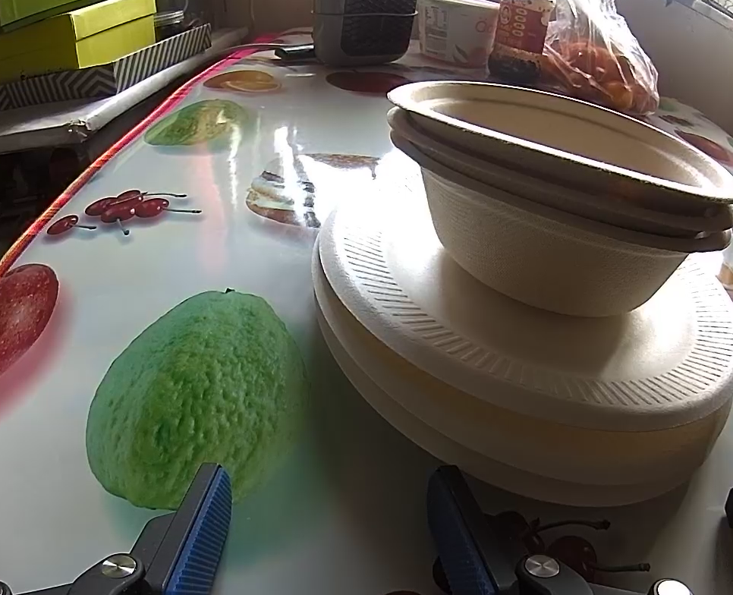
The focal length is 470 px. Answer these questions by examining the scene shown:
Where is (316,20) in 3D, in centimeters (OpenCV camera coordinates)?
(-4.3, -27.6, 40.3)

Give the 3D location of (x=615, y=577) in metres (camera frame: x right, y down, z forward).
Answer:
(0.074, 0.076, 0.102)

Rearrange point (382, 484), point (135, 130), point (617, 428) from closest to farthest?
point (617, 428), point (382, 484), point (135, 130)

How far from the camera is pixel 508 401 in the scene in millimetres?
108

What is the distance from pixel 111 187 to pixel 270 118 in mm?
129

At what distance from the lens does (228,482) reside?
0.369 feet

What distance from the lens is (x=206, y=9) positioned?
62.3cm

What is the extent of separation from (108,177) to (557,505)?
0.923 ft

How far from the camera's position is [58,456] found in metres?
0.12

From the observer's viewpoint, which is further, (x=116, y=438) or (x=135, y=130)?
(x=135, y=130)

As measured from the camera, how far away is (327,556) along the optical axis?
0.10 metres

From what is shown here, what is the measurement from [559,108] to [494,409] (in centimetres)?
15.2

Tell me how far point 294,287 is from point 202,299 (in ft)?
0.12

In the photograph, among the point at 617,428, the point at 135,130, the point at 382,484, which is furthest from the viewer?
the point at 135,130

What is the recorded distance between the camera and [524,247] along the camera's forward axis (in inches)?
4.88

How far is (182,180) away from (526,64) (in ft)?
1.37

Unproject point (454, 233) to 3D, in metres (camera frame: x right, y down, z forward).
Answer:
(0.027, -0.020, 0.142)

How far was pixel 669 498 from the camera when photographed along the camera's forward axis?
121 mm

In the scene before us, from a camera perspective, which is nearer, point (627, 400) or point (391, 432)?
point (627, 400)

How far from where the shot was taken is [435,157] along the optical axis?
0.12 m

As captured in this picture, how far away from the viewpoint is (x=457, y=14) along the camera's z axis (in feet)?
1.53

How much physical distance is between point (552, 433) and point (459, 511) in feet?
0.10
